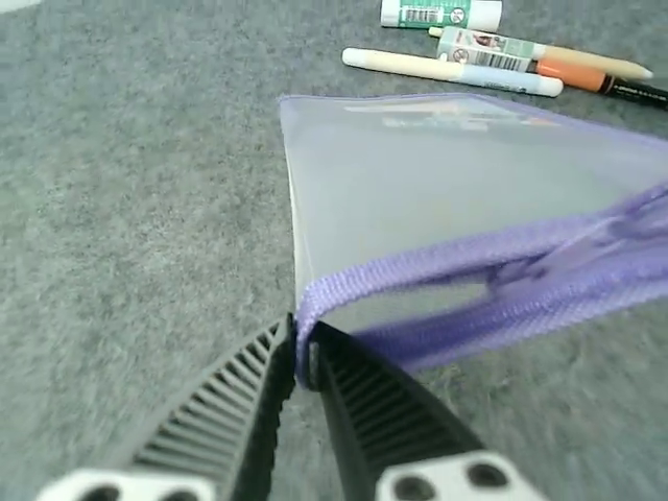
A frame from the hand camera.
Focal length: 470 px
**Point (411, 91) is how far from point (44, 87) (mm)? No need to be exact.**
Roughly 206 mm.

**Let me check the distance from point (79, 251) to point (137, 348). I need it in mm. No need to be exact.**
Roughly 58 mm.

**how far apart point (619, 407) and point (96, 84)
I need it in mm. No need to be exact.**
Roughly 304 mm.

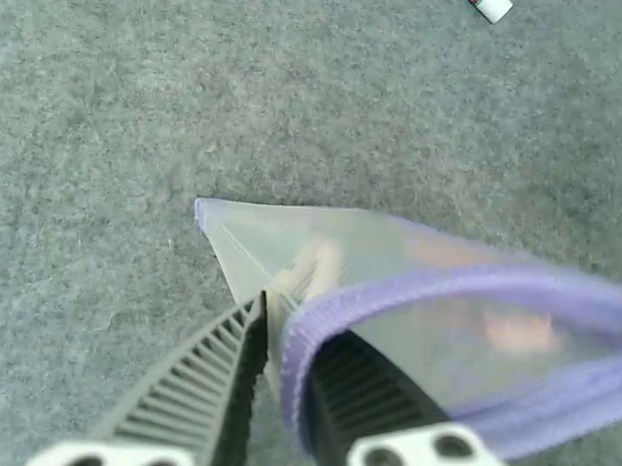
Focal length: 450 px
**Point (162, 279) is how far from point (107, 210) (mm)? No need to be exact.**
Roughly 47 mm.

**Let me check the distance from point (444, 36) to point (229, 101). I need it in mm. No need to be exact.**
Roughly 157 mm.

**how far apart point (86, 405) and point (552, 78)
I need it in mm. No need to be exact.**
Roughly 371 mm.

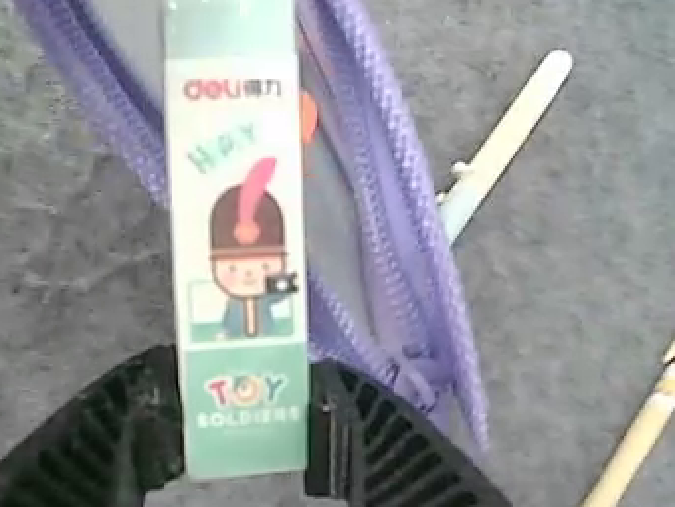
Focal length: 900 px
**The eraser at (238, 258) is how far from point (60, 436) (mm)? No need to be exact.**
Roughly 34 mm.

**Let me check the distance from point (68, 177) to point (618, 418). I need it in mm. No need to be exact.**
Roughly 255 mm.

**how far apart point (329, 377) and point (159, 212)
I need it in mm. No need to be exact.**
Roughly 196 mm.

